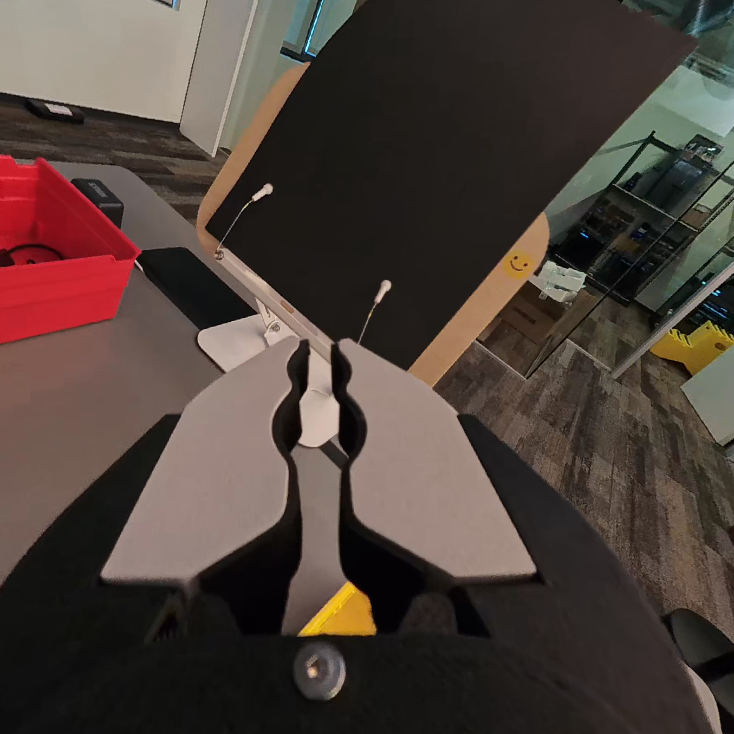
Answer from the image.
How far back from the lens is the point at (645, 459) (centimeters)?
282.5 centimetres
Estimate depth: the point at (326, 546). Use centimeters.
43.8 centimetres
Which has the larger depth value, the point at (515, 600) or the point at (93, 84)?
the point at (93, 84)
